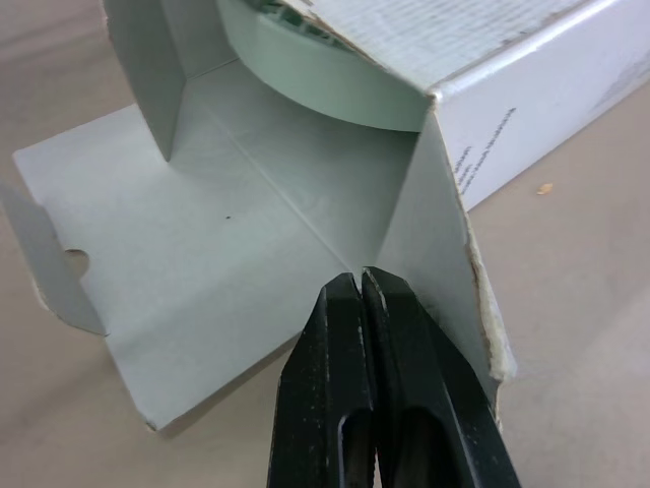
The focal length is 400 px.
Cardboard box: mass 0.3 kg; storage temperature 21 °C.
From where this photo was taken, how far away is the spot at column 367, row 241? No need to be exact. Don't use digits.

Six inches

What is the depth value of the spot at column 316, row 76? No need to be exact. Don't use digits.

Four inches

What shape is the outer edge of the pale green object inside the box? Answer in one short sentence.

Its outer edge is curved and rounded.

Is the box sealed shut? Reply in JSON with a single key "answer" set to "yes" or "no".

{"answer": "no"}

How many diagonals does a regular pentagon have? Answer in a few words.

Five diagonals

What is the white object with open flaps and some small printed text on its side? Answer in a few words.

An open cardboard box

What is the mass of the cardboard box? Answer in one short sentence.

The mass of the cardboard box is 0.3 kg.

